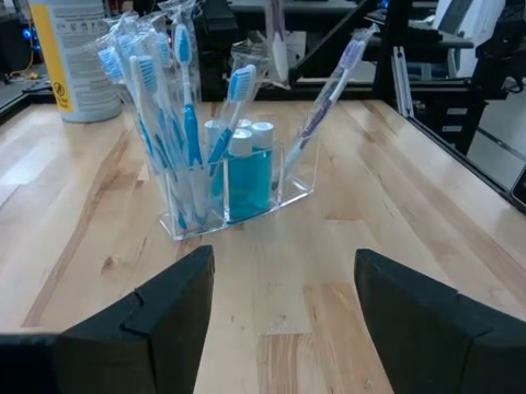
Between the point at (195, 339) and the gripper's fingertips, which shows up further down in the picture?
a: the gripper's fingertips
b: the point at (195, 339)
b: the point at (195, 339)
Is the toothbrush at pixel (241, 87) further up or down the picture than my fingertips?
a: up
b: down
a: up
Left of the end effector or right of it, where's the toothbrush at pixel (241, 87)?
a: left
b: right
a: left
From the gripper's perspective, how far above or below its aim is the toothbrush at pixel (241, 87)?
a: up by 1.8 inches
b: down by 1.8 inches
a: up by 1.8 inches
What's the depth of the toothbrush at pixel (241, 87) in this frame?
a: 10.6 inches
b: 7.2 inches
a: 10.6 inches
